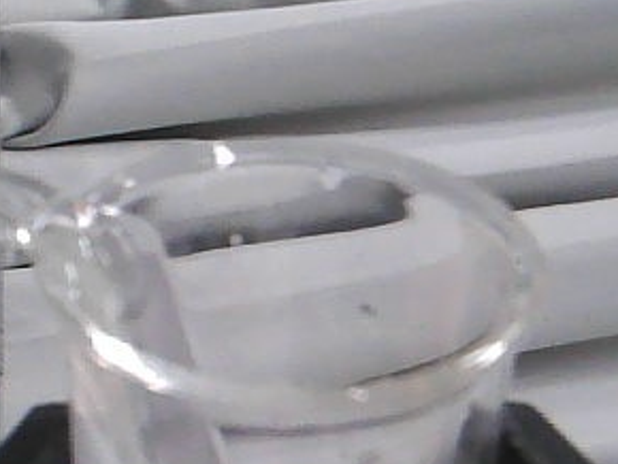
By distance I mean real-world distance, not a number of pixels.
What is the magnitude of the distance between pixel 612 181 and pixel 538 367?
124mm

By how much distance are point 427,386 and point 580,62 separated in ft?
2.125

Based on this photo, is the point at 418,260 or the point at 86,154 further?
the point at 86,154

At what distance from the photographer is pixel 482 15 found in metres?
0.672

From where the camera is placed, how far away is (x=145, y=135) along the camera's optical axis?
71.0cm

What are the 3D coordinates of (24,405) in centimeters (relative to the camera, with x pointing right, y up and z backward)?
(-17.3, -10.5, -63.5)

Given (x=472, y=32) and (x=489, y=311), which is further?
(x=472, y=32)

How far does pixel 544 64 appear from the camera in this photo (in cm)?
70.0

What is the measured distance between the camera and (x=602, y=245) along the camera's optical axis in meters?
0.615

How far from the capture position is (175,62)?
682mm

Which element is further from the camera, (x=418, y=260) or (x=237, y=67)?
(x=237, y=67)

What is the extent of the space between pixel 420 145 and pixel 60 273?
58.3cm

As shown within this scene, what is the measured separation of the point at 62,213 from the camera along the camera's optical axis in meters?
0.114

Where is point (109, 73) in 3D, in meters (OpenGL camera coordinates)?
(-0.132, 0.105, -0.685)

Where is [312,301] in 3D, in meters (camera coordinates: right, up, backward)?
(0.000, -0.010, -0.152)

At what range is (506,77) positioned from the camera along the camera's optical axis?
70.5 centimetres

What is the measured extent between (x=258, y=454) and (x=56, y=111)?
0.633m

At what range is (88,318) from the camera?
0.100 m

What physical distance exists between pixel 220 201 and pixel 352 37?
0.570m

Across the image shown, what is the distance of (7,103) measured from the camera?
707 millimetres
